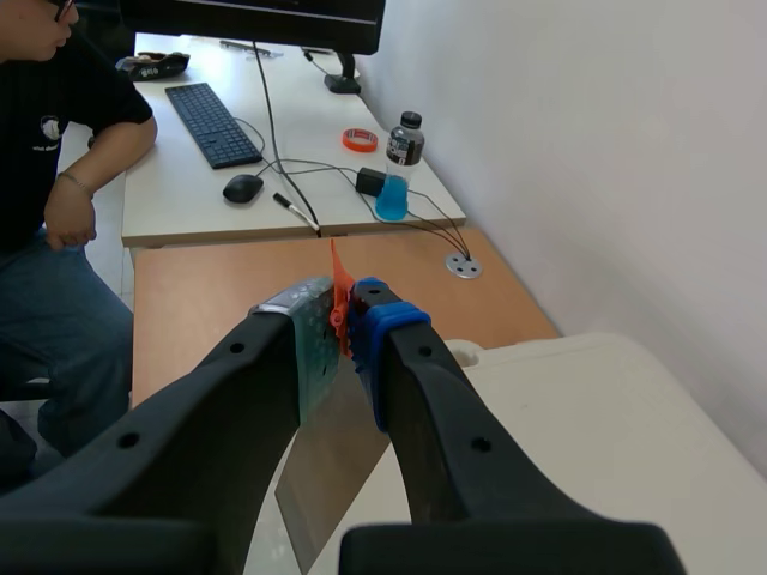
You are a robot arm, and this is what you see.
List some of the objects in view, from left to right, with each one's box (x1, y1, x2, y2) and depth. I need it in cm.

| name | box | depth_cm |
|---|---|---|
| brown flat panel | [133, 230, 557, 574] | 75.0 |
| black keyboard | [165, 84, 262, 169] | 110.6 |
| black computer mouse | [223, 175, 264, 204] | 93.3 |
| red tape roll | [343, 128, 379, 153] | 119.6 |
| black power adapter | [355, 168, 386, 198] | 101.7 |
| plastic bottle | [375, 111, 425, 222] | 87.6 |

